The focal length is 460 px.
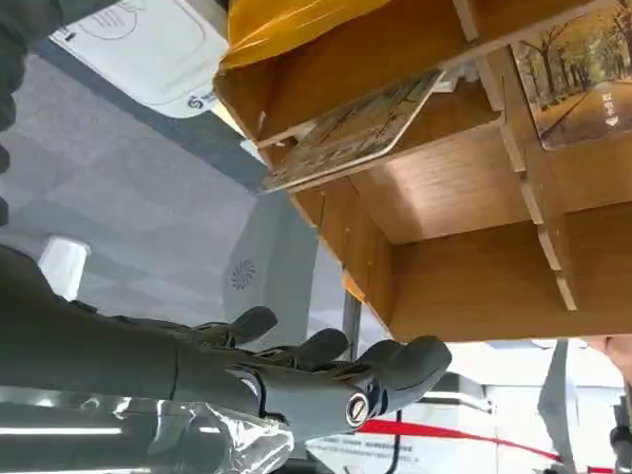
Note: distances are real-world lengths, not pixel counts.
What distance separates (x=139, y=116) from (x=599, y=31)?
1.592 meters

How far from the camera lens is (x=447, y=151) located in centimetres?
22.1

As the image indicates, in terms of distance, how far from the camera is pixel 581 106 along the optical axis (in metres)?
0.178

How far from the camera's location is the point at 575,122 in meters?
0.184

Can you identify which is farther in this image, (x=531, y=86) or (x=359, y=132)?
(x=531, y=86)

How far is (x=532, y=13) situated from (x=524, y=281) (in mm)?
130

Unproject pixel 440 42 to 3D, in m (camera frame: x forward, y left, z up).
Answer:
(0.149, -0.041, 0.063)

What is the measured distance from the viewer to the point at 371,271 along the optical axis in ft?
0.839

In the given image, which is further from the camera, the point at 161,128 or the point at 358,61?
the point at 161,128

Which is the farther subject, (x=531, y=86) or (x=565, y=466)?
(x=565, y=466)

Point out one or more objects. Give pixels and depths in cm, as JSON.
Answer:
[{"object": "card", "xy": [619, 68], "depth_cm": 16.4}]

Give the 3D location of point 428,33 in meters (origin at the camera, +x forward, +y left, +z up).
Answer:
(0.156, -0.038, 0.069)

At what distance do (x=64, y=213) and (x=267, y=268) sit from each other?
162.0 centimetres

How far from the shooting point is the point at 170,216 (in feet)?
7.256

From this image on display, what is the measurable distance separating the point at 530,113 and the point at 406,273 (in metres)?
0.112

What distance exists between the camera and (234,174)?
179.2 centimetres

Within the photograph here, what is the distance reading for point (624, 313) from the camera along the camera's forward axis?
18.6cm

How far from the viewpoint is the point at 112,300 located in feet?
10.955
